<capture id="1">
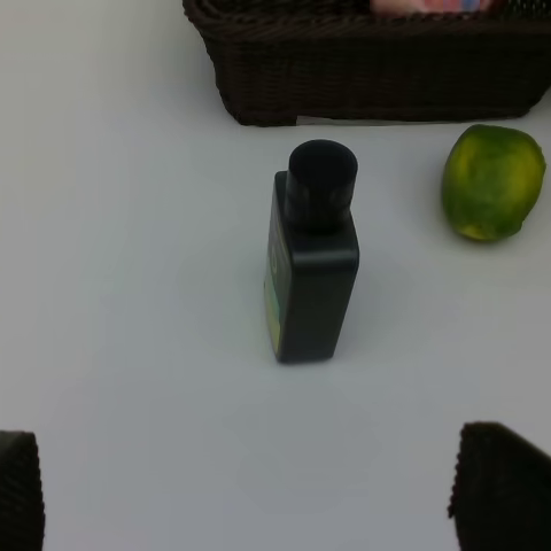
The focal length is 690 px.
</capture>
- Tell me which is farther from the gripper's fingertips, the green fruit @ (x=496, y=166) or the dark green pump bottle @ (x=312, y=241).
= green fruit
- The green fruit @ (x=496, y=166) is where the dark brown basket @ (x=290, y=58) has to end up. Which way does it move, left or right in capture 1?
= right
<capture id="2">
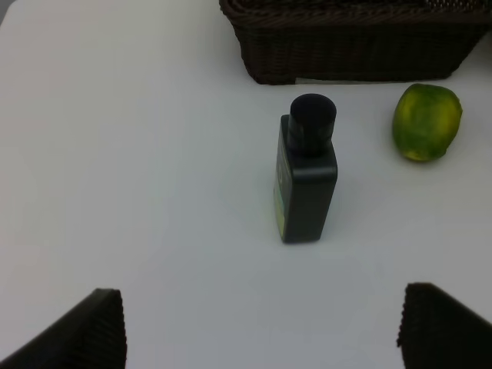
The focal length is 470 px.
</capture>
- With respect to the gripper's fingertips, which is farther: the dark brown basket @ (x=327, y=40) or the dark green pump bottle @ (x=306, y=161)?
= dark brown basket
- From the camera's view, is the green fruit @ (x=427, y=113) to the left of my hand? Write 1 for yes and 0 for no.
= 0
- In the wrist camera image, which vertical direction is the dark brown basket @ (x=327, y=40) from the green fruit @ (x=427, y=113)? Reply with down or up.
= up
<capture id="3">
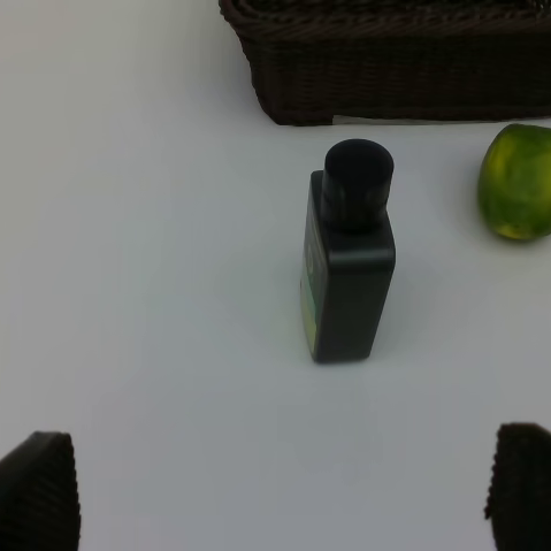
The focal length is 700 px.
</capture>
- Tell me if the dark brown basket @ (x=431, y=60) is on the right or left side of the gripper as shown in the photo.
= right
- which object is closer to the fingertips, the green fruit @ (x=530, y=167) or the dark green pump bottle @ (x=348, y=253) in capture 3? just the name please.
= dark green pump bottle
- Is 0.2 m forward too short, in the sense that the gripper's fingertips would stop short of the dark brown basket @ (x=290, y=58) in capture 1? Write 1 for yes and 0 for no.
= 1
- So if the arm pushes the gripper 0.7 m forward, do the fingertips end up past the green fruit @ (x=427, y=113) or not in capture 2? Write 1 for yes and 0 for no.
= 1
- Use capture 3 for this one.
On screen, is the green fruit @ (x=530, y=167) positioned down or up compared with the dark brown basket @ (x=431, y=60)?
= down
